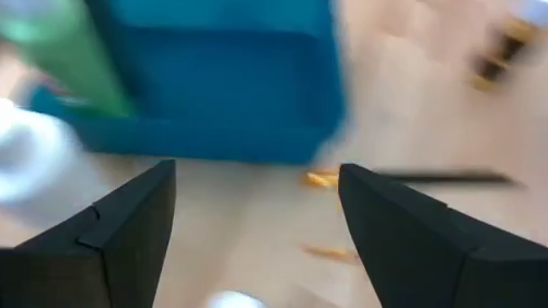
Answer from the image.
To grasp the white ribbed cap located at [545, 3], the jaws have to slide right.
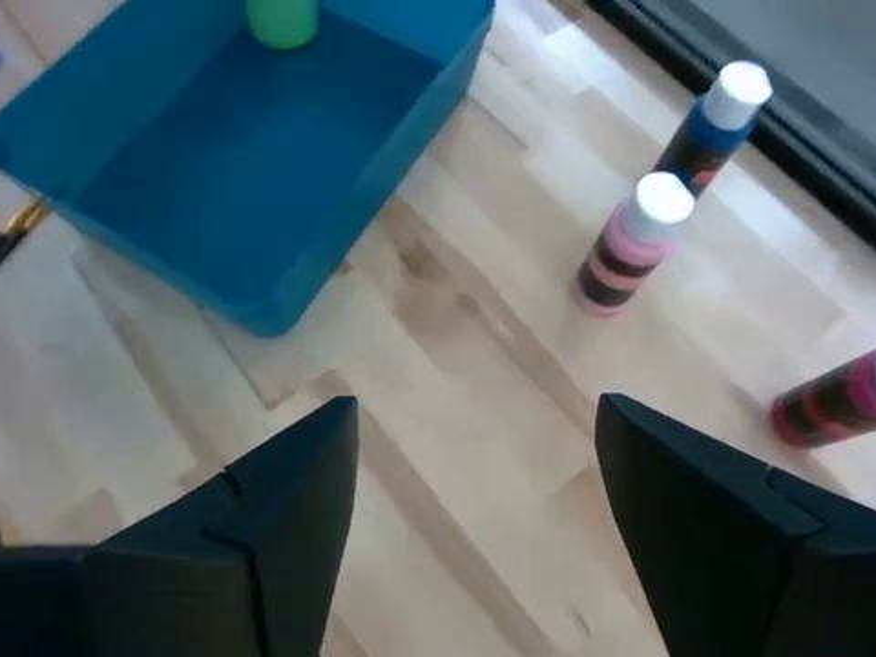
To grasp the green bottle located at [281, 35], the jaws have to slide left.
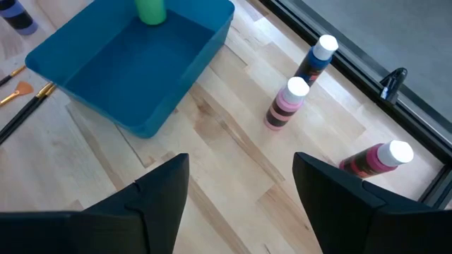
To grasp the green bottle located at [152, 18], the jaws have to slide left.
